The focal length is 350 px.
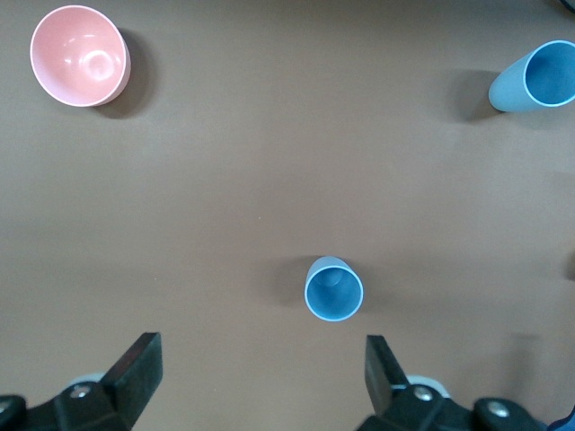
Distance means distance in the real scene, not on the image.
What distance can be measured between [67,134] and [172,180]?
0.592 feet

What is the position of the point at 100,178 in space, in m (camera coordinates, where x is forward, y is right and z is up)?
(0.556, -0.305, 0.062)

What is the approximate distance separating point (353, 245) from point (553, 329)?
1.195ft

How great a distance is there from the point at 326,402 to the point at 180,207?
41.6 cm

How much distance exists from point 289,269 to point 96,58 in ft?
1.444

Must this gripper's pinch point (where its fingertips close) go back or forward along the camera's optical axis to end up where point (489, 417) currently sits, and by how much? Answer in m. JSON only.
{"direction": "back", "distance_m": 0.071}

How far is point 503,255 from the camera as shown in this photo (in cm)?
55.7

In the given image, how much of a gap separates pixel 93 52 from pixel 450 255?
25.08 inches

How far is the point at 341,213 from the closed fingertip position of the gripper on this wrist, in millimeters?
407

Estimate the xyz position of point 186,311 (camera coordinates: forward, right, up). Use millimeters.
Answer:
(583, -173, -158)

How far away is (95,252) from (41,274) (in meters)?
0.103

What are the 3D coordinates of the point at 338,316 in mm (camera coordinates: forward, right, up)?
(470, 66, -135)

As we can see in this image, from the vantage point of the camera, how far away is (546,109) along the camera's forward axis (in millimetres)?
526

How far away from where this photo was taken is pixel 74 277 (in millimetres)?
579

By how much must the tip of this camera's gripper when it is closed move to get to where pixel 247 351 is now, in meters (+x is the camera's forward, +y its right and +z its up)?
(0.426, -0.061, -0.169)

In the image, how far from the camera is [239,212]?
558 millimetres

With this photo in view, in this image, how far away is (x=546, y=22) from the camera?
0.511 metres

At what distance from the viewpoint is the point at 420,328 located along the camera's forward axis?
0.577 meters

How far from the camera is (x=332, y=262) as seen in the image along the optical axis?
50.1 cm

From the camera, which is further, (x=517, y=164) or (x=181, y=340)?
(x=181, y=340)

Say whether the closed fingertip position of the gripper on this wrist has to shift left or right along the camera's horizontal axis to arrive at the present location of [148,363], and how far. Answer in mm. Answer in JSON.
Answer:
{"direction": "left", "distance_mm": 45}

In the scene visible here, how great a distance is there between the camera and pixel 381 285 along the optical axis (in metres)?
0.569

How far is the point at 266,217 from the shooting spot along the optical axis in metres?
0.558

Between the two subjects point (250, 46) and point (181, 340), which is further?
point (181, 340)

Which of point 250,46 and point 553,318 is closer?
point 250,46
